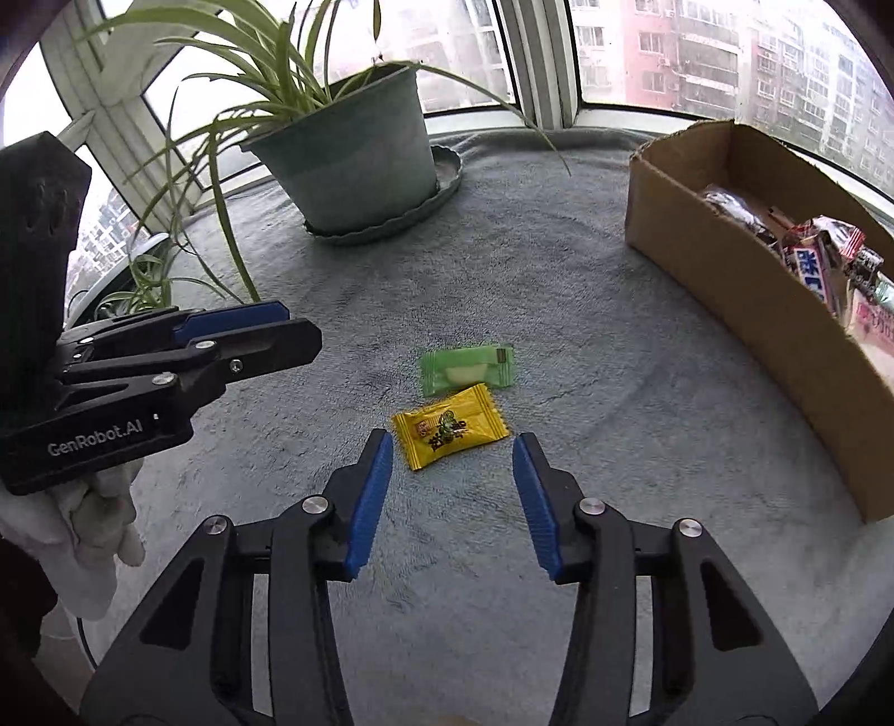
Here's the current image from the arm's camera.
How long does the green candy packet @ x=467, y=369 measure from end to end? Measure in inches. I'd say 1.9in.
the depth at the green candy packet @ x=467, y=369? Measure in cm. I'd estimate 16.9cm.
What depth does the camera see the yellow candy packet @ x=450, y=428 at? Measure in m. Maybe 0.149m.
